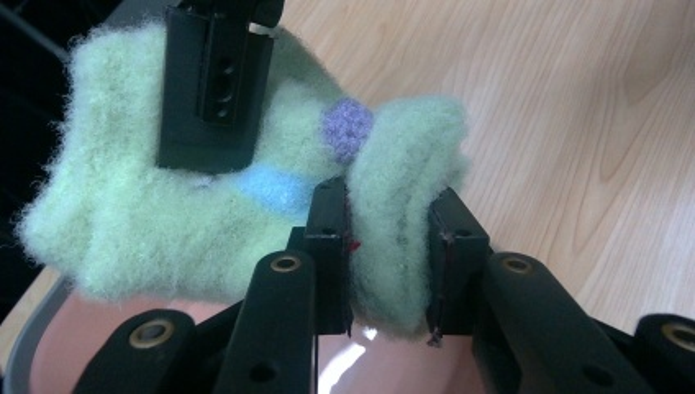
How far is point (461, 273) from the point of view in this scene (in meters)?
0.074

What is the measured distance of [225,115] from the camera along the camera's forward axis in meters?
0.077

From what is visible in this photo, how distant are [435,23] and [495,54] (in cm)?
7.5

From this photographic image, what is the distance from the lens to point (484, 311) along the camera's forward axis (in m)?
0.071

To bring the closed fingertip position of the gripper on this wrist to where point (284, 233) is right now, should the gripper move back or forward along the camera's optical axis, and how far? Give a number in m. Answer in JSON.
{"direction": "back", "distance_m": 0.024}

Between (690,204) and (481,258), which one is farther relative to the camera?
(690,204)

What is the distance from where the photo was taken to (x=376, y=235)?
85mm

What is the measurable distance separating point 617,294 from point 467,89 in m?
0.175

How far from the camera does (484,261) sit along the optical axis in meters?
0.073

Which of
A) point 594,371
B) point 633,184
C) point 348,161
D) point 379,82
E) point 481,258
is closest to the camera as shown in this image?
point 594,371

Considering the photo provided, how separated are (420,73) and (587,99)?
0.425 feet

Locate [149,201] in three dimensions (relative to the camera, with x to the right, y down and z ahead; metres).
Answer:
(-0.049, 0.001, 0.088)

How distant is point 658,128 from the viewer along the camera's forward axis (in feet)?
0.706

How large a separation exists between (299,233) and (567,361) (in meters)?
0.054

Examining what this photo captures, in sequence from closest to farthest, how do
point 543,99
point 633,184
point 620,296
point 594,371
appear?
point 594,371 → point 620,296 → point 633,184 → point 543,99

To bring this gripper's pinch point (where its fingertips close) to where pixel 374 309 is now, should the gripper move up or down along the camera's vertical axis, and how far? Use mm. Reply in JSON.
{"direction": "down", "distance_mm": 20}

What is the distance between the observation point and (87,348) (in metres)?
0.251

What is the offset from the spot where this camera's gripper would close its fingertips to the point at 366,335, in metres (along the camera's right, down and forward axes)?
(0.002, 0.079, 0.109)

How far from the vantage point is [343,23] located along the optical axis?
389mm

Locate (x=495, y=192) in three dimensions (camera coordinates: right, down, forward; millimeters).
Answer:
(99, -3, 238)

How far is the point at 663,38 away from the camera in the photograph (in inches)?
9.40

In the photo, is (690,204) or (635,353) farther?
(690,204)

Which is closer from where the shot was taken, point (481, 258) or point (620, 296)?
point (481, 258)

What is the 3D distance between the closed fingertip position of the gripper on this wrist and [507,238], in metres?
0.142

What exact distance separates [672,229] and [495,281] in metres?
0.194

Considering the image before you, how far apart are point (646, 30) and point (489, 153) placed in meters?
0.137

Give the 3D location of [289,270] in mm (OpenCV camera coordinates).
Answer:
(-11, 13, 65)
